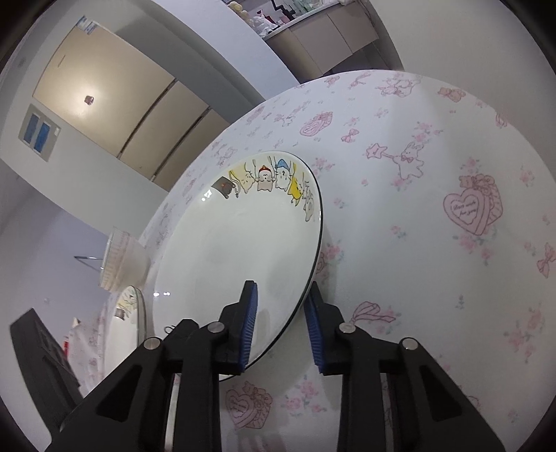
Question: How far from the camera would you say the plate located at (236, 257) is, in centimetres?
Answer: 18.6

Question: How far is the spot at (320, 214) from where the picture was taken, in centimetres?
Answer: 11.6

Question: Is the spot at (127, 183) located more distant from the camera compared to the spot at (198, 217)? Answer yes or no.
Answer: Yes.

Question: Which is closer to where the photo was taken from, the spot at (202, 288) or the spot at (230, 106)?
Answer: spot at (202, 288)

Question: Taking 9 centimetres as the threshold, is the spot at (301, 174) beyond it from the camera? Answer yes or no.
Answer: Yes.

